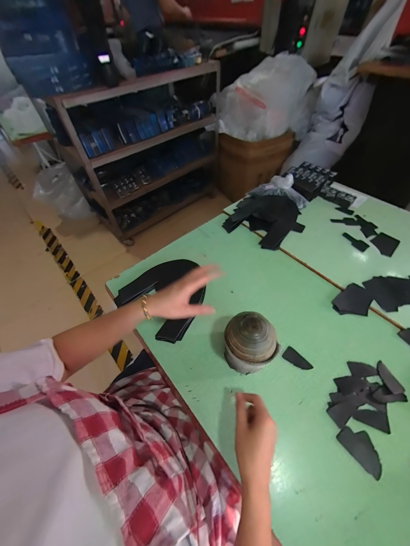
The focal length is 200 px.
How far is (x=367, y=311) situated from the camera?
0.547m

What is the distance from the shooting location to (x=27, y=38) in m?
0.771

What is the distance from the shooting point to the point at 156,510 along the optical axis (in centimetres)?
19.5

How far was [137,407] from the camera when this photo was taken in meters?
0.440

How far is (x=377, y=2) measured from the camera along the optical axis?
3.666 ft

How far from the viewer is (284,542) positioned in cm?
32.7

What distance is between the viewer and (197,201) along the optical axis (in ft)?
6.614

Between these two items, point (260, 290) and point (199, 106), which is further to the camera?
point (199, 106)

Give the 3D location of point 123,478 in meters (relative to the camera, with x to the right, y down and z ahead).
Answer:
(-0.083, 0.209, 0.203)

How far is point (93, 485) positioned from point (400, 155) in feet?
8.044

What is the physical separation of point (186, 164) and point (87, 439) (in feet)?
5.711

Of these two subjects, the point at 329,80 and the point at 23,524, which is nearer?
the point at 23,524

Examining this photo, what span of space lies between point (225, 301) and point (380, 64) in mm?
1596

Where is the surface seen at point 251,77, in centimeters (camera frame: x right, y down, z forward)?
(35.8, -149.9, 152.8)

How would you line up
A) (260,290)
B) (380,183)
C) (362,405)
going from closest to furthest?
1. (362,405)
2. (260,290)
3. (380,183)

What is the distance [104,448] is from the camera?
0.220 meters

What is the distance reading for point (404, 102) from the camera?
128.3 cm

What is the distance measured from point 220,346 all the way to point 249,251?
1.128ft

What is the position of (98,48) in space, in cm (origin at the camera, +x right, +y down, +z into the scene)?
(-47.7, -100.8, 89.6)

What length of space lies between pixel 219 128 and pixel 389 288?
1704 millimetres

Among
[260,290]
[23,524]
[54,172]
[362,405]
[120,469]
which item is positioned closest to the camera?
[23,524]

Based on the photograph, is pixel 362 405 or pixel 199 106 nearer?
pixel 362 405

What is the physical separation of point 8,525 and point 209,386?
365 mm
